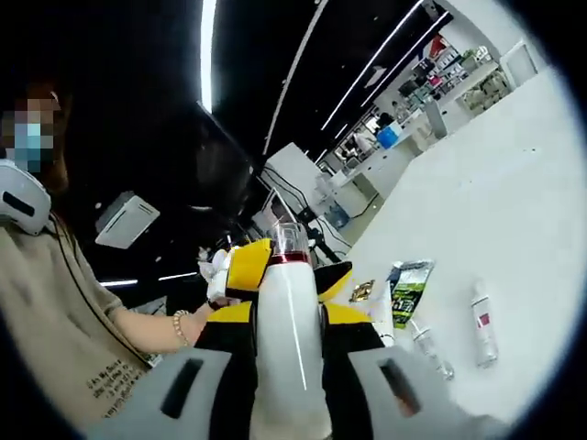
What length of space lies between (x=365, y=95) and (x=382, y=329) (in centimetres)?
620.8

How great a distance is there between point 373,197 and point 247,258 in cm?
407.3

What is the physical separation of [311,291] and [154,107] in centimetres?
244.1

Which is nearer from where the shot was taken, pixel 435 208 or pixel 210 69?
pixel 435 208

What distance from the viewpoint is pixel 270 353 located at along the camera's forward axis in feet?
0.270

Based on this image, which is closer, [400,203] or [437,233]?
[437,233]

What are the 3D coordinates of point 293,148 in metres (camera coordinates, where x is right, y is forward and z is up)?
(0.042, 5.078, 1.979)

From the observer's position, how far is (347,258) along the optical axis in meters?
0.685

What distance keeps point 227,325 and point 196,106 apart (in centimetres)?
73.3

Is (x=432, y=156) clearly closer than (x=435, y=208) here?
No

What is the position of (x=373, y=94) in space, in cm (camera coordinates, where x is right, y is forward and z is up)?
(245.0, 448.2, 372.2)

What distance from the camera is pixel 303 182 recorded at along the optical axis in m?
4.803

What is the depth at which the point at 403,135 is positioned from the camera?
87.73 inches

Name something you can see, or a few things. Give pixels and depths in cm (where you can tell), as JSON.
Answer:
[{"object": "white bottle", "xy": [290, 353], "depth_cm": 8.1}, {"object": "small gold packet", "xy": [365, 290], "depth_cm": 42.1}, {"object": "white table", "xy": [514, 184]}, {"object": "green sachet", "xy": [408, 288], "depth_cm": 29.8}]

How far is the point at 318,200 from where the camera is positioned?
4553 mm

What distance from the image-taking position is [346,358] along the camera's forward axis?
0.059m

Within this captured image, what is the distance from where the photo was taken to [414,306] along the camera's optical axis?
0.251m

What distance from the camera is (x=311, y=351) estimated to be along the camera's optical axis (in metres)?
0.082
